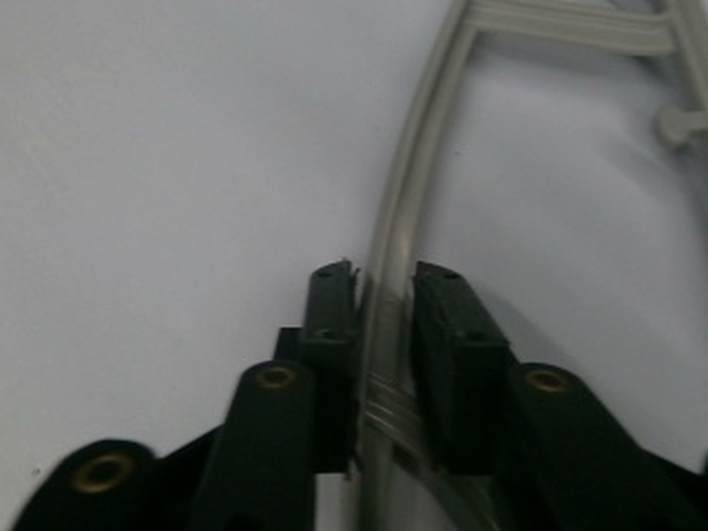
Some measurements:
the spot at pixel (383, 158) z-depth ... 13 centimeters
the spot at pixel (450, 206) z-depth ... 13 centimeters
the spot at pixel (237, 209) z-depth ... 13 centimeters
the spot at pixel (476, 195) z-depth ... 13 centimeters
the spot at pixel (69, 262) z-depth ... 12 centimeters
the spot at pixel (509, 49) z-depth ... 14 centimeters
